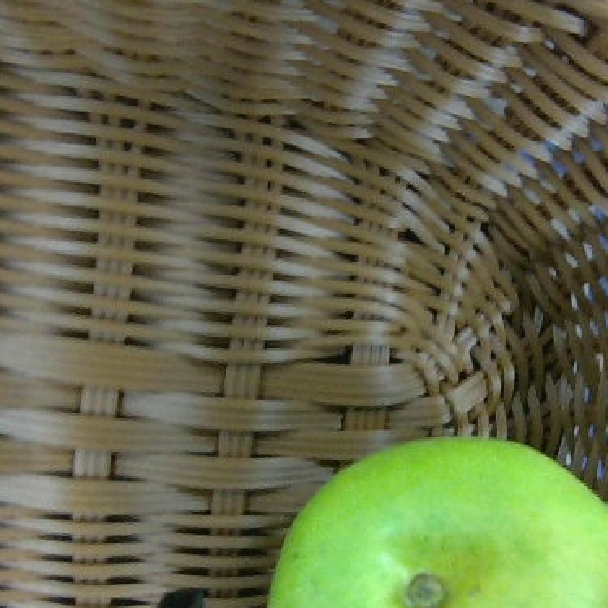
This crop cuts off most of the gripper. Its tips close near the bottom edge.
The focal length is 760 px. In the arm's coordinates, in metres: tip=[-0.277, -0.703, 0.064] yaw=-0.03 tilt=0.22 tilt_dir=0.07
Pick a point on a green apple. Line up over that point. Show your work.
Green apple: pixel (456, 577)
Spot straight below the gripper: (429, 605)
Error right in the image ≈ 0.002 m
Error up in the image ≈ 0.010 m
Image right, in the arm's axes = (cos(yaw), sin(yaw)) = (cos(-0.03), sin(-0.03)) = (1.000, -0.030)
Image up, in the arm's axes = (-sin(yaw), cos(yaw)) = (0.030, 1.000)
Move = error right * image right + error up * image up = 0.002 * (1.000, -0.030) + 0.010 * (0.030, 1.000) = (0.002, 0.010) m
Target = tip + move = (-0.277, -0.703) + (0.002, 0.010) = (-0.275, -0.693) m
Length of the move = sqrt(0.002^2 + 0.010^2) = 0.010 m
Lined up to begin with (within 0.02 m)? 0.010 < 0.02, so yes
